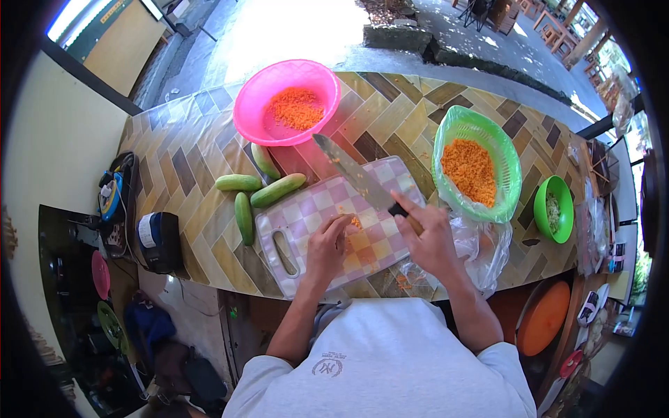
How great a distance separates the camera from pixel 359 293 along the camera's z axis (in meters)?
0.433

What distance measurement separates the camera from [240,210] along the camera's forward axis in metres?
0.441

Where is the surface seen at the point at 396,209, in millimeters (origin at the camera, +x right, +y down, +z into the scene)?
(99, 10, 319)

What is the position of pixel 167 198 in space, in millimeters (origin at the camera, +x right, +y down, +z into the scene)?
(-494, -14, 506)

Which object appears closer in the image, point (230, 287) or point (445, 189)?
point (445, 189)

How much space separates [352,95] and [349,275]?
17.35 inches

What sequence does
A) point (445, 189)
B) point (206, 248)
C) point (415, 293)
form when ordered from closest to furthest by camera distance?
point (445, 189) → point (415, 293) → point (206, 248)

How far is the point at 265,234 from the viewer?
0.453 m

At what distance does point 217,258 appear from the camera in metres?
0.463

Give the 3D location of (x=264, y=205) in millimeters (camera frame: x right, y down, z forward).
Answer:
(-151, 5, 461)

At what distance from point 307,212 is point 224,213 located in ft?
0.699

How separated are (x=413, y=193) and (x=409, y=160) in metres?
0.082

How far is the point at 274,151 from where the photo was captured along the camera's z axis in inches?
19.54

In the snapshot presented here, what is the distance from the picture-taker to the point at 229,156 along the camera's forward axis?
20.01 inches

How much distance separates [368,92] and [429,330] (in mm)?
558

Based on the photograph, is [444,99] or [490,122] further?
[444,99]

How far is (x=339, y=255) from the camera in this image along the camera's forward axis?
1.223ft

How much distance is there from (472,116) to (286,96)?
0.461 m

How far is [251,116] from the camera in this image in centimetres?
49.0

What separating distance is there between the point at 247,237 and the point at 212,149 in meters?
0.278

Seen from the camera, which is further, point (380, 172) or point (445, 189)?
point (380, 172)

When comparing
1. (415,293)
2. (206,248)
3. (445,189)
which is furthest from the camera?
(206,248)

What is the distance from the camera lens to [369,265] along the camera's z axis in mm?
428
